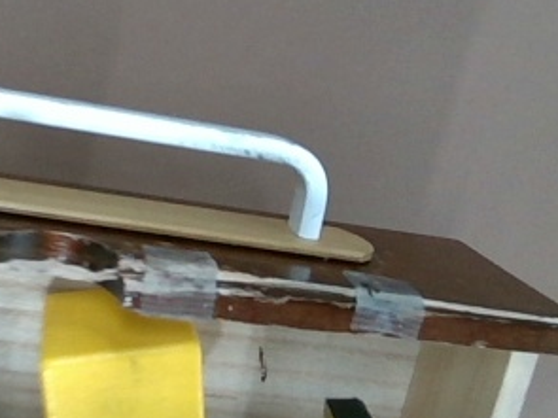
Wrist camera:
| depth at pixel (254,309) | 0.208 metres |
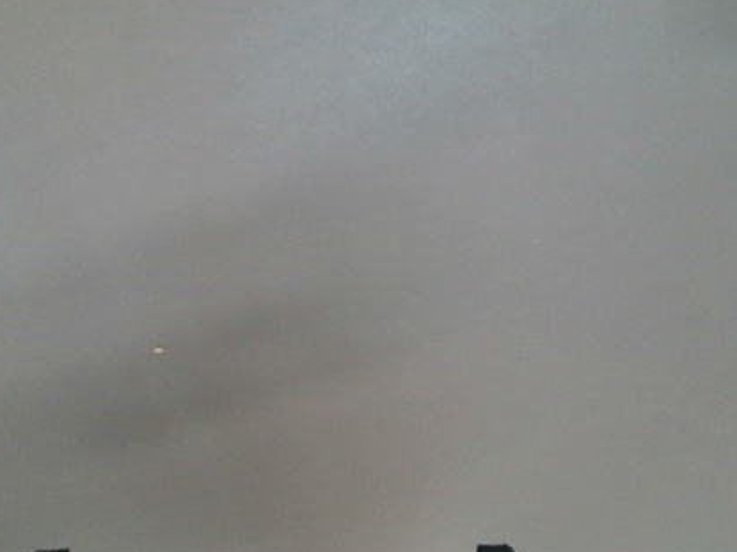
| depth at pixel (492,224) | 0.540 metres |
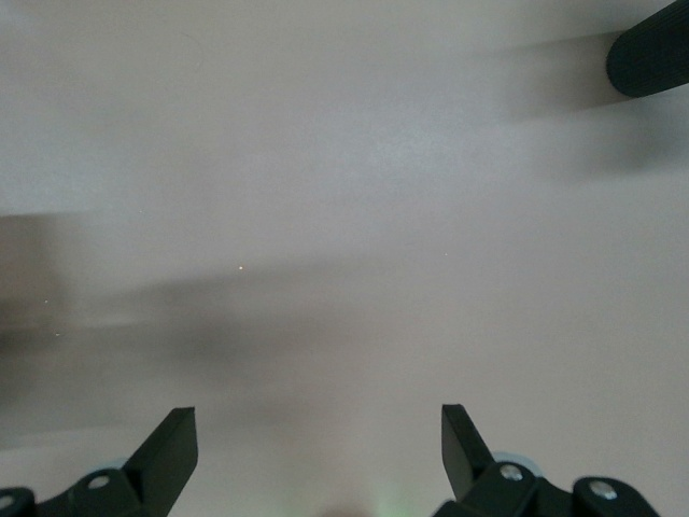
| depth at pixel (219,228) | 0.630 metres |
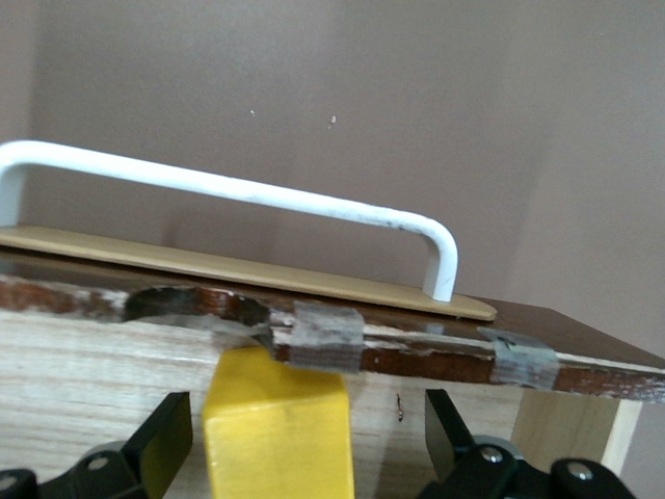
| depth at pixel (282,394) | 0.133 metres |
